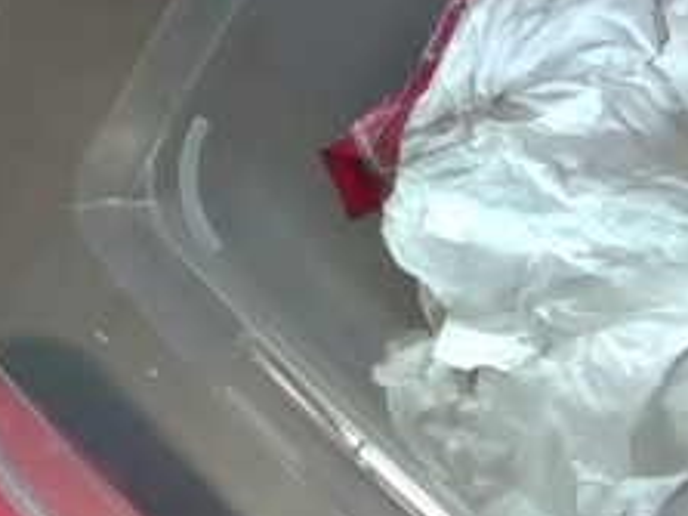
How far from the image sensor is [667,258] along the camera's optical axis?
0.663 feet

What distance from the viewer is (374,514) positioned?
284mm

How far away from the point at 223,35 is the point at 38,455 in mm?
131

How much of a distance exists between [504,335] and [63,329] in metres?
0.16

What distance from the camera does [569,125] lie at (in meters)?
0.21

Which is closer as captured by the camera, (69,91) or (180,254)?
(69,91)

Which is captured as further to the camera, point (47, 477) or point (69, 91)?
point (69, 91)

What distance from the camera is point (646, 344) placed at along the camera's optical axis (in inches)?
8.46

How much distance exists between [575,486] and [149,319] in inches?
5.67

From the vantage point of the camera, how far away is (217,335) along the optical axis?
0.30 meters

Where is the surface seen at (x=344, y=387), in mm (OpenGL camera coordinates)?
(0, -37, -284)

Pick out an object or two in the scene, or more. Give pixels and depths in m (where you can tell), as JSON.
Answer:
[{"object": "red wrapper", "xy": [362, 159], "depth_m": 0.250}, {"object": "clear tub", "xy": [66, 273]}, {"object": "crumpled white napkin", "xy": [686, 236], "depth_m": 0.198}]

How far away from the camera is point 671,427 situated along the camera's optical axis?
0.709 ft

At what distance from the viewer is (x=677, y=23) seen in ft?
0.68

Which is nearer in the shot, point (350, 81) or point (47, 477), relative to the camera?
point (47, 477)

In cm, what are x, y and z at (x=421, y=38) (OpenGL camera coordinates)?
(1.9, 5.6, -26.0)

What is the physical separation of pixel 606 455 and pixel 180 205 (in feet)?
0.47

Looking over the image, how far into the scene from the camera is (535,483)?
0.22m
